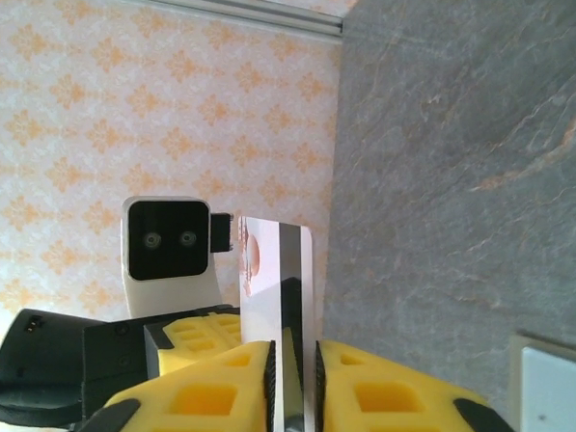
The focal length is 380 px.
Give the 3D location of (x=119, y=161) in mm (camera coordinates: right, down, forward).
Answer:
(-299, -97, 671)

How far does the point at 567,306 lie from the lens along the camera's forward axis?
0.246 meters

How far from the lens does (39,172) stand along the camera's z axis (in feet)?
2.101

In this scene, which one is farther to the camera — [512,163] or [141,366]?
[512,163]

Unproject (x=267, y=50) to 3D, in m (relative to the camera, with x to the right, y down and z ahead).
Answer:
(-0.039, -0.319, 0.724)

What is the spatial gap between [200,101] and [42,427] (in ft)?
1.882

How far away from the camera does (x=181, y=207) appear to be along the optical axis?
0.200 m

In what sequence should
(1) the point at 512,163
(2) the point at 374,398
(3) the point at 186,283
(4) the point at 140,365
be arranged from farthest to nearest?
(1) the point at 512,163
(3) the point at 186,283
(4) the point at 140,365
(2) the point at 374,398

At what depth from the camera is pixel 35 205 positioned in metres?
0.640

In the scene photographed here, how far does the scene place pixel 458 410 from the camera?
59 mm

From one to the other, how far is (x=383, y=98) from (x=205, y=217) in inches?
15.26

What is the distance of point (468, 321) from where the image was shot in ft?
1.096

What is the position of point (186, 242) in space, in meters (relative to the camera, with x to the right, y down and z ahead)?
(-0.054, 0.014, 0.203)

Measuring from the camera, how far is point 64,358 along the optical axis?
0.227 meters

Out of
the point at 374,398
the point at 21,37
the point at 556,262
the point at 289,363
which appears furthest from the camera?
the point at 21,37

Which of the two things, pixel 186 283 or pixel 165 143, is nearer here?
pixel 186 283

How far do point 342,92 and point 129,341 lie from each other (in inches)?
22.73

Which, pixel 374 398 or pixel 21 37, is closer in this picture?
pixel 374 398

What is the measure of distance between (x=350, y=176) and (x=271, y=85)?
0.262m

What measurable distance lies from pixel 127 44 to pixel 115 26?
0.036 m

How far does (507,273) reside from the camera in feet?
0.969

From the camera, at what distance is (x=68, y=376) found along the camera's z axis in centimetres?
22.6

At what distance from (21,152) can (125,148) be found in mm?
164
